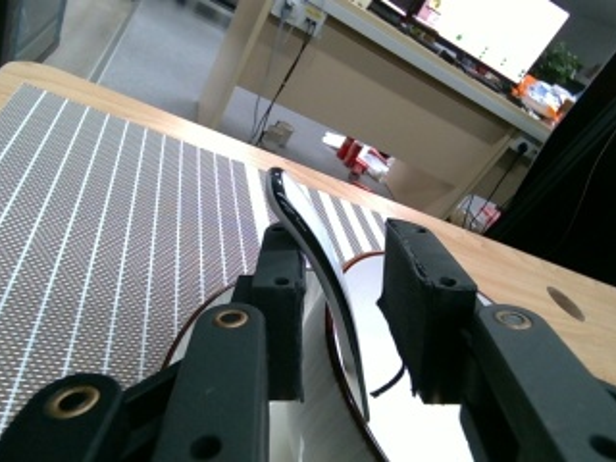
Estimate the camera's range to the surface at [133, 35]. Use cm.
approx. 224.6 cm
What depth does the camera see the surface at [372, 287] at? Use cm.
approx. 14.7 cm
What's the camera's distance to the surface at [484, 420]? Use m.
approx. 0.068 m
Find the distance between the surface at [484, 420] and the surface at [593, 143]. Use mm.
approx. 1582 mm
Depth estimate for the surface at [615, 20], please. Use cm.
approx. 436.9 cm
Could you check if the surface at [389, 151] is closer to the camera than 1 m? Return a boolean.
false
